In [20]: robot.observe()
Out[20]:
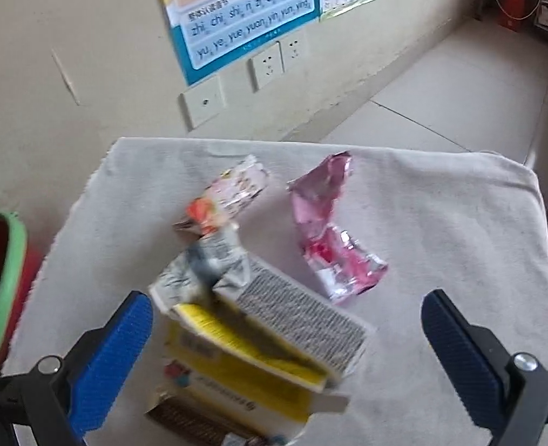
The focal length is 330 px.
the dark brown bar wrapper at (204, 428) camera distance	178 millimeters
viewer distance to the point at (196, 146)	390 millimeters
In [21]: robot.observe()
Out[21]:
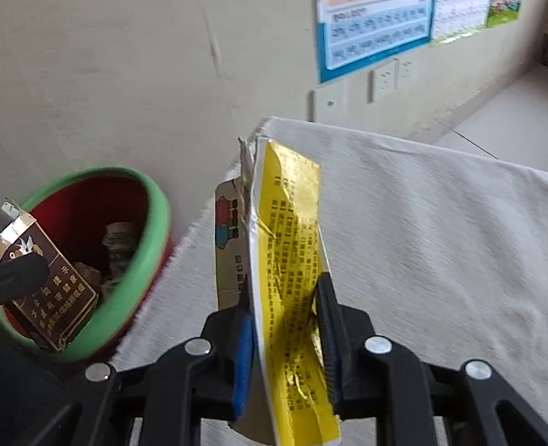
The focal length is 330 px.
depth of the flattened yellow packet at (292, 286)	108 millimeters
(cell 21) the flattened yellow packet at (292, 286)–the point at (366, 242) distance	211 millimeters
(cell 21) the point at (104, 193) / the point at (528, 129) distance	1484 millimeters
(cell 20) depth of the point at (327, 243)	272 millimeters
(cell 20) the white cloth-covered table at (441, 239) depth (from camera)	282 millimeters
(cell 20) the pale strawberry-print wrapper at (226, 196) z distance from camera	283 millimeters
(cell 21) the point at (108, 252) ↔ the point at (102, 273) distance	40 millimeters
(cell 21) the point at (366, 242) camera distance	303 millimeters
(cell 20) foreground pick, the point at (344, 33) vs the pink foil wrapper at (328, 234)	The pink foil wrapper at (328, 234)
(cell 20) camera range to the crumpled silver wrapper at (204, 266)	249 millimeters
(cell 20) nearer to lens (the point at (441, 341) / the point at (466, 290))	The point at (441, 341)
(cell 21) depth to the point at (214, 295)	286 millimeters
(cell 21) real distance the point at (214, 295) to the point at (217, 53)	350 millimeters
